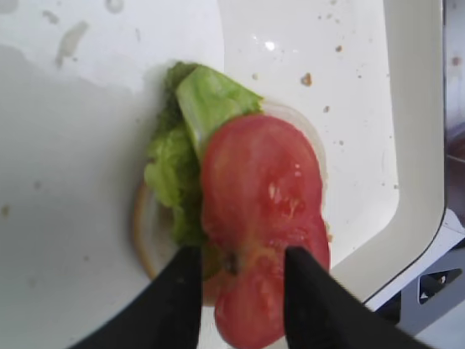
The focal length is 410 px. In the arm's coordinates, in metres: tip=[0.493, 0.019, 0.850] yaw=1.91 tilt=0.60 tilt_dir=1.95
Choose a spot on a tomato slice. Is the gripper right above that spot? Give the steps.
Tomato slice: at (261, 211)
Spot straight below the gripper: (215, 254)
Offset right in the image ≈ 0.013 m
Offset up in the image ≈ 0.015 m
Image right, in the arm's axes = (cos(yaw), sin(yaw)) = (cos(1.91), sin(1.91)) = (-0.333, 0.943)
Image up, in the arm's axes = (-sin(yaw), cos(yaw)) = (-0.943, -0.333)
Move = offset right * image right + offset up * image up = 0.013 * (-0.333, 0.943) + 0.015 * (-0.943, -0.333) = (-0.018, 0.007) m
Target = tip + move = (0.493, 0.019) + (-0.018, 0.007) = (0.475, 0.026) m
Length of the move = sqrt((-0.018)^2 + 0.007^2) = 0.019 m
Lined up (within 0.02 m)? 0.019 < 0.02, so yes
